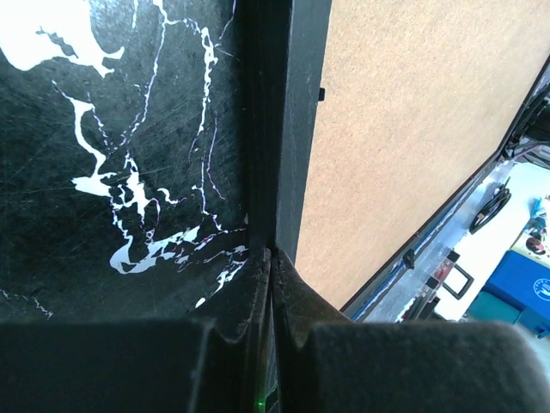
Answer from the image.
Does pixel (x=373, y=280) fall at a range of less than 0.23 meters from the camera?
No.

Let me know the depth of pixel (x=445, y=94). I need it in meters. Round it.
0.22 meters.

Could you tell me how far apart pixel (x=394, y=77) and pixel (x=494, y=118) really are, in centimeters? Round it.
27 centimeters.

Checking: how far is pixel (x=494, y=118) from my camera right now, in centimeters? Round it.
37 centimeters.

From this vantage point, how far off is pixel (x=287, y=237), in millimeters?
154 millimeters.

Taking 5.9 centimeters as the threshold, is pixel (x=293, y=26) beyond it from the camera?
Yes.

